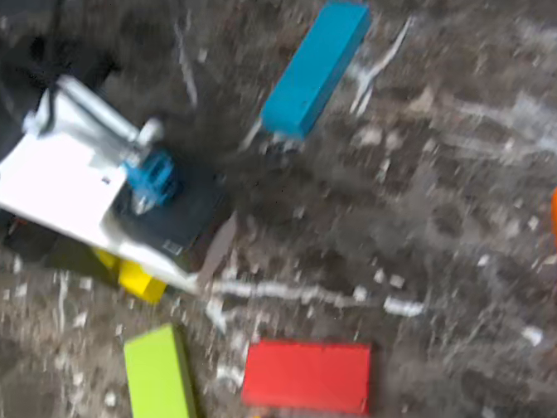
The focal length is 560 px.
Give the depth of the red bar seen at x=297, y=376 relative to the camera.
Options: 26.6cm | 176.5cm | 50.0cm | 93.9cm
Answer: 26.6cm
